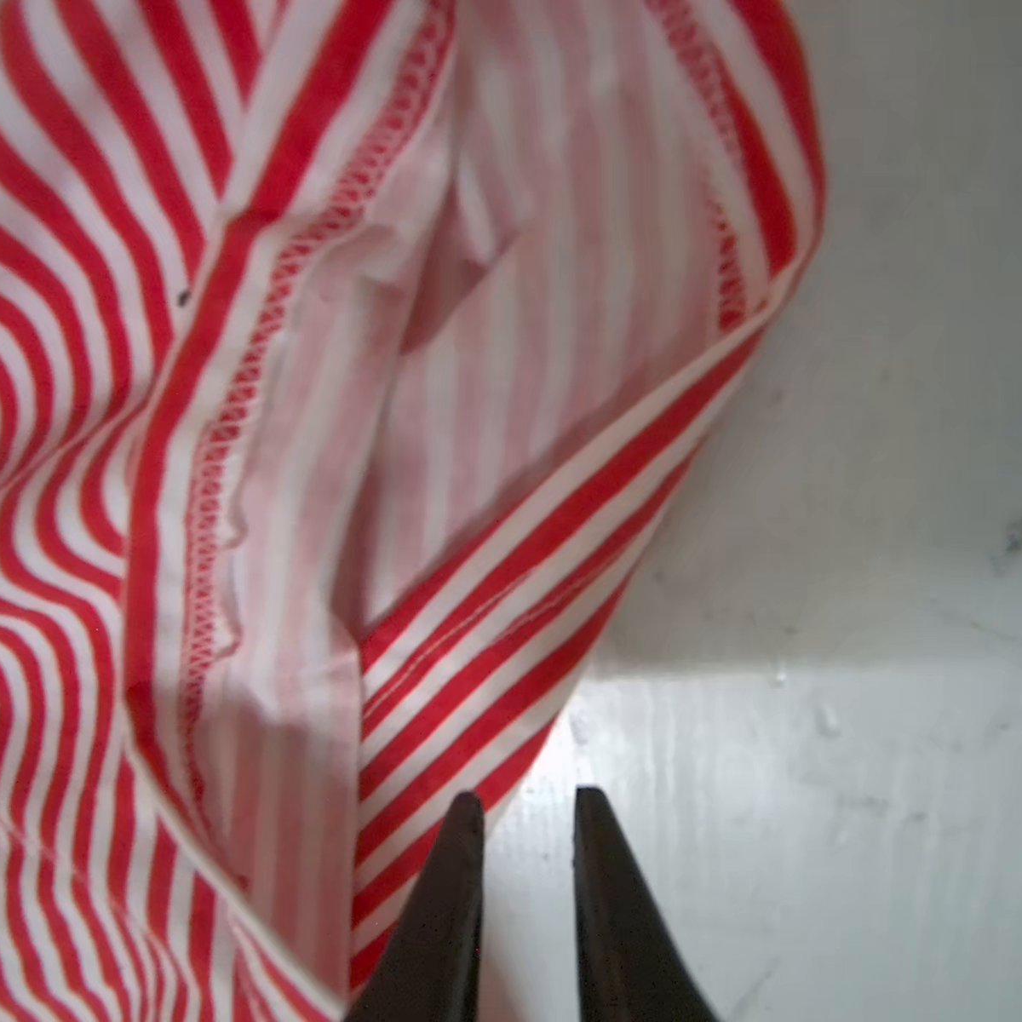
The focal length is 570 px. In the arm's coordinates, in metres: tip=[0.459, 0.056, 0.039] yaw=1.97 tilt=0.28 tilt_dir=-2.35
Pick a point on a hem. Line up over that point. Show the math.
Hem: at (487, 620)
Where the gripper would land: (529, 754)
Error right in the picture ≈ -0.008 m
Error up in the picture ≈ 0.026 m
Picture right, in the arm's axes = (cos(yaw), sin(yaw)) = (cos(1.97), sin(1.97)) = (-0.389, 0.921)
Picture up, in the arm's axes = (-sin(yaw), cos(yaw)) = (-0.921, -0.389)
Move = error right · picture right + error up · picture up = -0.008 · (-0.389, 0.921) + 0.026 · (-0.921, -0.389) = (-0.021, -0.017) m
Goal = tip + move = (0.459, 0.056) + (-0.021, -0.017) = (0.438, 0.039) m
Length of the move = √((-0.021)² + (-0.017)²) = 0.027 m
Lined up before moving (within 0.02 m)? 0.027 ≥ 0.02, so no
